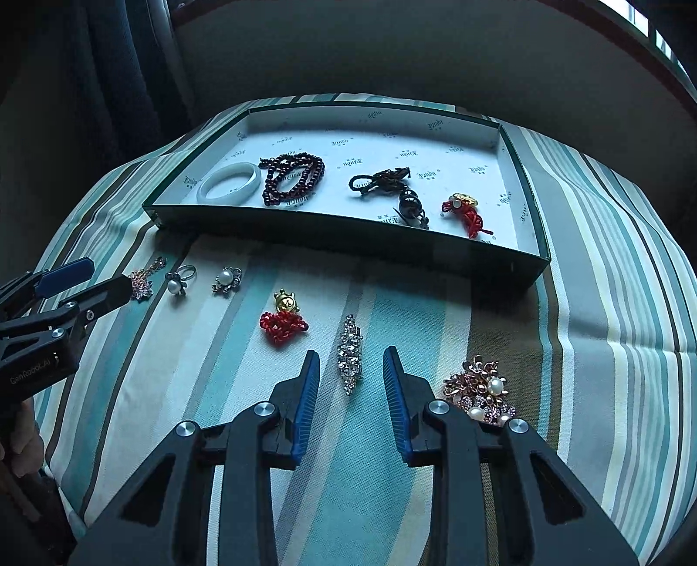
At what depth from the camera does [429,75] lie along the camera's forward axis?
0.426 meters

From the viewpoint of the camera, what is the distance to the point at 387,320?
0.495 feet

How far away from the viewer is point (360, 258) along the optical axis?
0.571 ft

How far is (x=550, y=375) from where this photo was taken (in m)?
0.121

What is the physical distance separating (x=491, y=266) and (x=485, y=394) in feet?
0.244

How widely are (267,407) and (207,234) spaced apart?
17.7cm

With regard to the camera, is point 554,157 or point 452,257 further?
point 554,157

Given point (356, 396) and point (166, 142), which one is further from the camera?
point (166, 142)

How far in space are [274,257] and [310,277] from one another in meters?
0.033

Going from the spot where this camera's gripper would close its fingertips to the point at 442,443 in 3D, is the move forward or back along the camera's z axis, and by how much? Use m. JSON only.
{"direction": "back", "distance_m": 0.066}

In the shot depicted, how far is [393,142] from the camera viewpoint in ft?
0.845

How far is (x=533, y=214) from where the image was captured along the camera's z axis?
5.95 inches

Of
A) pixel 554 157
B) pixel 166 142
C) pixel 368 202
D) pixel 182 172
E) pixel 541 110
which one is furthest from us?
pixel 166 142

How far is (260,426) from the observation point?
6.8 centimetres

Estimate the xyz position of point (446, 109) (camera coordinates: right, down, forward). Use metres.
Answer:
(0.165, -0.315, 0.360)

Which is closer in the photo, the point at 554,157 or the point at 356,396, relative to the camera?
the point at 356,396

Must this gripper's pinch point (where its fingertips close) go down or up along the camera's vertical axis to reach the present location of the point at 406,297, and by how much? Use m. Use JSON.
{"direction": "up", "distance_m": 0.034}

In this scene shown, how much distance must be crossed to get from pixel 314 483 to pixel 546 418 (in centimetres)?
13.1

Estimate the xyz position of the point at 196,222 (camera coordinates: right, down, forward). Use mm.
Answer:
(-127, -57, 187)

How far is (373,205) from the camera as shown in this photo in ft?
0.661

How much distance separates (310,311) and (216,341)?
0.064 metres

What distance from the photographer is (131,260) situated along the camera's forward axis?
19.8cm

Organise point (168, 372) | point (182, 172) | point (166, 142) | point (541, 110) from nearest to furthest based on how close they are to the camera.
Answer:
point (168, 372) < point (182, 172) < point (541, 110) < point (166, 142)

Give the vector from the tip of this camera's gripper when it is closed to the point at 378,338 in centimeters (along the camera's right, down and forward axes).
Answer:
(1.4, -1.1, 1.6)

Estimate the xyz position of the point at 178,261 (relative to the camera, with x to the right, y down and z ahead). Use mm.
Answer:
(-145, -26, 189)

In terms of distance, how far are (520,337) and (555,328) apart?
0.106 ft

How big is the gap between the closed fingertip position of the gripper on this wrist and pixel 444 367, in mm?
50
